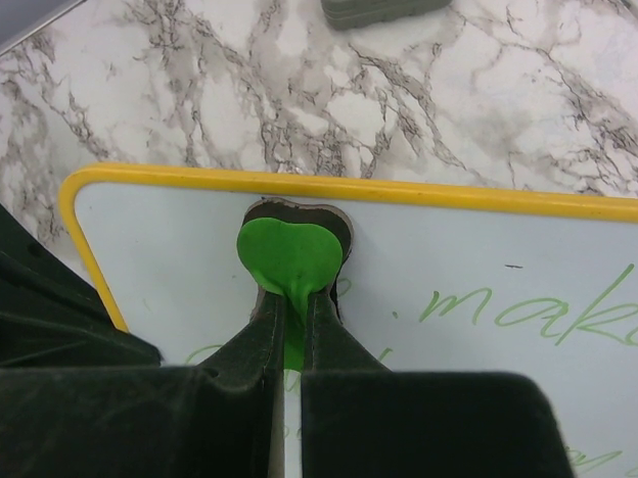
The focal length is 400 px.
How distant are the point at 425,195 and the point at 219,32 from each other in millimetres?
347

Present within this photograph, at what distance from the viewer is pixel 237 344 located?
0.092 metres

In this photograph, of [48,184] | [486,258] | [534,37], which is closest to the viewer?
[486,258]

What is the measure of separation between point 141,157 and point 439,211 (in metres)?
0.332

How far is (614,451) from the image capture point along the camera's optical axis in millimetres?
200

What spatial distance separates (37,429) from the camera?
31mm

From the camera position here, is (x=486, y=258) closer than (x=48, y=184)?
Yes

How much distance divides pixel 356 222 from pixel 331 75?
27.5cm

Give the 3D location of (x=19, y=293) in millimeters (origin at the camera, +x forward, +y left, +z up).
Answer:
(193, 146, -27)

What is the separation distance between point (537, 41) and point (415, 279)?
1.058 ft

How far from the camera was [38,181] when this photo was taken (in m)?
0.391

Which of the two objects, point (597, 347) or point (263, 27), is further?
point (263, 27)

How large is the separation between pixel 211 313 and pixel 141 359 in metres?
0.054

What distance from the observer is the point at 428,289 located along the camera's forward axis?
0.152 m

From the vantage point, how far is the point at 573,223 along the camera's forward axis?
0.130 metres

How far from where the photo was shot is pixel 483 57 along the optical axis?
0.358 m

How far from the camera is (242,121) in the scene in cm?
37.5

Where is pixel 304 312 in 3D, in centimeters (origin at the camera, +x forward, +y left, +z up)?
(11.8, 0.4, -2.1)

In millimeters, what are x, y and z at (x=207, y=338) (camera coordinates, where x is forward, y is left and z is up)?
(195, 55, -49)

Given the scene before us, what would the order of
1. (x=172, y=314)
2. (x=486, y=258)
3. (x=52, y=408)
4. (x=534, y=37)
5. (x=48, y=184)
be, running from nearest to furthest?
(x=52, y=408)
(x=486, y=258)
(x=172, y=314)
(x=534, y=37)
(x=48, y=184)

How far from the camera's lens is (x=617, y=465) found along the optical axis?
207mm

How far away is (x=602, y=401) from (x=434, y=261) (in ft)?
0.378

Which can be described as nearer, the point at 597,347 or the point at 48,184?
the point at 597,347
